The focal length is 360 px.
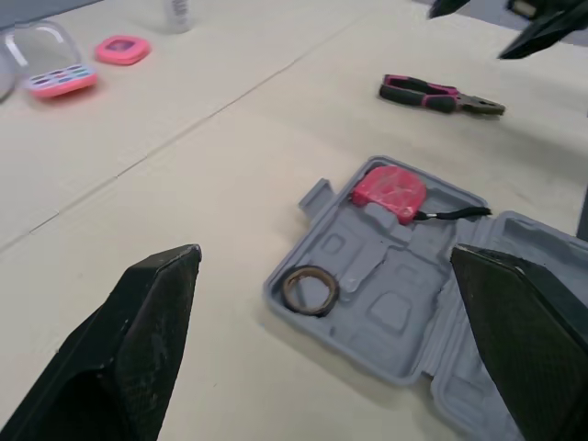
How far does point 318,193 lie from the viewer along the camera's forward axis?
30.8cm

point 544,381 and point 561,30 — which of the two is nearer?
point 544,381

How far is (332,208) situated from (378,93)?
0.776ft

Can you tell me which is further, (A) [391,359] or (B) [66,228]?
(B) [66,228]

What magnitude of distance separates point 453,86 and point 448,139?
0.096 metres

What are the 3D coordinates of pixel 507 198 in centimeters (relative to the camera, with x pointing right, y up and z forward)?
(20.8, 2.2, 36.0)

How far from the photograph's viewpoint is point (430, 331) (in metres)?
0.253

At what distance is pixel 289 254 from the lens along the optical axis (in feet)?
0.910

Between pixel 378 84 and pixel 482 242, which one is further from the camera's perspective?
pixel 378 84

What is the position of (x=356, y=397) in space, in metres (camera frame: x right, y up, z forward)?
(0.037, -0.113, 0.231)

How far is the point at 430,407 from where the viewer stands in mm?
228

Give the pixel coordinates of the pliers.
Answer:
[436,95]

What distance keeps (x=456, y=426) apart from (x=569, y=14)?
0.976 feet

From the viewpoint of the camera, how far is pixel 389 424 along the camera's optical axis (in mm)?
222

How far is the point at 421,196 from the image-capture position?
327 mm

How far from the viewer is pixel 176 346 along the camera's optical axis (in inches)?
3.19

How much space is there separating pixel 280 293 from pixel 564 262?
24.2cm

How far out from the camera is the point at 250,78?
486 mm
